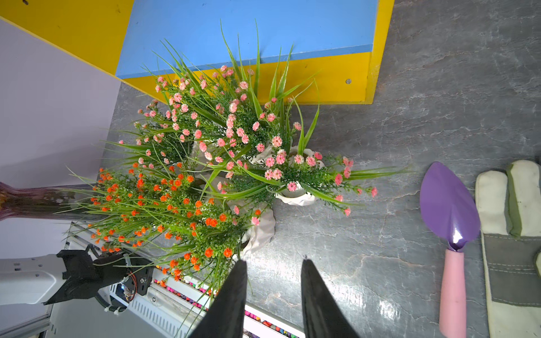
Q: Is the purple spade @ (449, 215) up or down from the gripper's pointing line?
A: Down
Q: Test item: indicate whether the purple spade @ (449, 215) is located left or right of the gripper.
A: Right
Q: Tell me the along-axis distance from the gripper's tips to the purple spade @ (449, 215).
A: 13.4 centimeters
